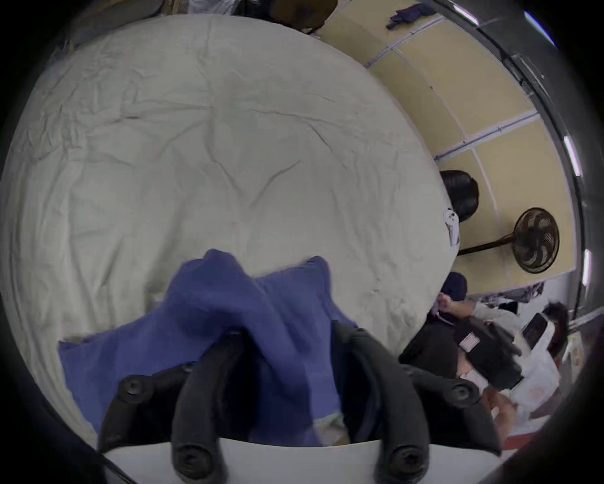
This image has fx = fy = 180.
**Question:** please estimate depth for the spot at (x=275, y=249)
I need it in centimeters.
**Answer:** The spot at (x=275, y=249) sits about 16.3 cm away.

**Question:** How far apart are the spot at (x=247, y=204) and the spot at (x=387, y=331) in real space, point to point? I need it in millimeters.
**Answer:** The distance is about 252 mm.

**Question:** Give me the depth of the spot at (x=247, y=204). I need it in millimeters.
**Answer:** Somewhere near 158 mm.

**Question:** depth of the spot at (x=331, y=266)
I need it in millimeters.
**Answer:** 194 mm.

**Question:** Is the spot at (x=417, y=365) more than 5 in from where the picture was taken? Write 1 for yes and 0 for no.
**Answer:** 1

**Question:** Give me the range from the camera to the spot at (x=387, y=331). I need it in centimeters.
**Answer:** About 22.5 cm from the camera.

